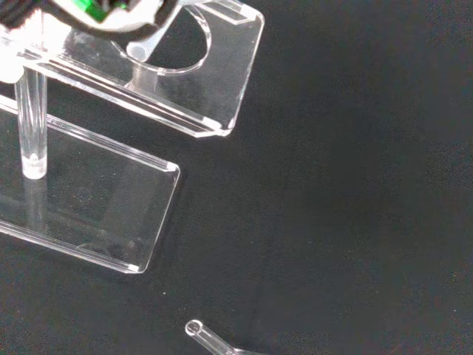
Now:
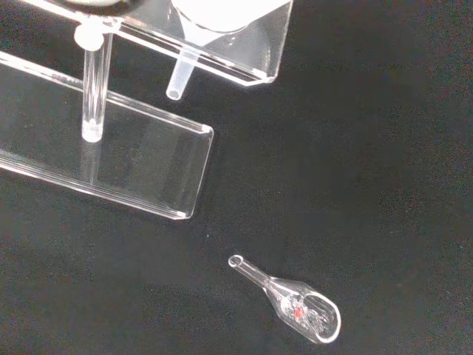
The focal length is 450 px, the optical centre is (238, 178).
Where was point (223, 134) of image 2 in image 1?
[192, 173]
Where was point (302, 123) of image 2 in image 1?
[282, 164]
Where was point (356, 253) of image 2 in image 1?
[335, 317]
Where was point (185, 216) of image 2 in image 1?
[138, 270]
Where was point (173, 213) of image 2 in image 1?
[124, 266]
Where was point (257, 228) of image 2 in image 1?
[223, 285]
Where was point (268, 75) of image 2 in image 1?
[222, 126]
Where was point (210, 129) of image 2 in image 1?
[176, 168]
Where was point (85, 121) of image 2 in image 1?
[24, 157]
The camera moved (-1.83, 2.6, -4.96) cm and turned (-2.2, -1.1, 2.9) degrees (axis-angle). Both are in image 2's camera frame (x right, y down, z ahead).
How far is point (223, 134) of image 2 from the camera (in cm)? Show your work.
In image 1: (192, 173)
Lens distortion: small
Without the rotation = (192, 173) rotated by (2.2, 1.1, -2.9) degrees = (200, 158)
Parallax in y = 158 − 134 = 24 px
Pixels from centre = 158 − 178 = -20 px
Depth = (focal length × move down − pixels from centre × move ahead) ÷ parallax = (450 × 2.6 − (-20) × (-4.96)) ÷ 24 = (1170 − 99.2) ÷ 24 = 1070.8 ÷ 24 = 44.6 cm
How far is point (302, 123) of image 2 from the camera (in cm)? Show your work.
In image 1: (282, 164)
Lens distortion: small
Without the rotation = (282, 164) rotated by (2.2, 1.1, -2.9) degrees = (290, 144)
Parallax in y = 144 − 123 = 21 px
Pixels from centre = 144 − 178 = -34 px
Depth = (focal length × move down − pixels from centre × move ahead) ÷ parallax = (450 × 2.6 − (-34) × (-4.96)) ÷ 21 = (1170 − 168.64) ÷ 21 = 1001.36 ÷ 21 = 47.7 cm
